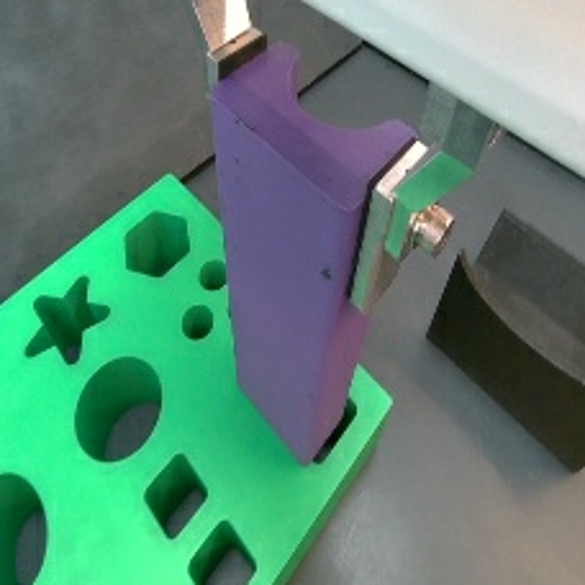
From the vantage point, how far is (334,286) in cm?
12.7

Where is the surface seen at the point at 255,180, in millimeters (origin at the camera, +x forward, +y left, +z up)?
(132, 12, 27)

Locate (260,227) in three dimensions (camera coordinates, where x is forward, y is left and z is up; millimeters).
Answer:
(142, 11, 17)

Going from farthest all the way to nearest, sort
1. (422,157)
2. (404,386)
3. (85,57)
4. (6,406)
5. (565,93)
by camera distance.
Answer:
(85,57)
(404,386)
(6,406)
(422,157)
(565,93)

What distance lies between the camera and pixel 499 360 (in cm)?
27.7

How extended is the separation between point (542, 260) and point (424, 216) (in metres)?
0.28

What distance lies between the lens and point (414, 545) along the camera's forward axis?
9.87 inches

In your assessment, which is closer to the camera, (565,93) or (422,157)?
(565,93)

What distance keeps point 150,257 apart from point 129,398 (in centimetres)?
9.5

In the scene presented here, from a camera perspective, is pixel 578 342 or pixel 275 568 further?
pixel 578 342

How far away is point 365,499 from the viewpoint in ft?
0.86

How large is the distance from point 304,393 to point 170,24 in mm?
329

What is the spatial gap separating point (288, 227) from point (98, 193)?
0.29 meters

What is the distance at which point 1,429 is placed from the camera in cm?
22.6

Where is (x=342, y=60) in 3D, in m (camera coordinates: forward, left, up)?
(0.510, -0.063, 0.220)

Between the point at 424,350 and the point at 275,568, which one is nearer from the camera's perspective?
the point at 275,568

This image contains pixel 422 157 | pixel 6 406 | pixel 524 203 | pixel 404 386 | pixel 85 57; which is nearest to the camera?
pixel 422 157

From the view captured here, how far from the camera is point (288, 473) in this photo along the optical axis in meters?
0.22

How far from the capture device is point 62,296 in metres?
0.27

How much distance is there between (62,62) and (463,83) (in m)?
0.36

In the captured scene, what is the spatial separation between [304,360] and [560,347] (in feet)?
0.83

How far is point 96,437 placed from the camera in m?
0.26

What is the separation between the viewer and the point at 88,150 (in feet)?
1.14
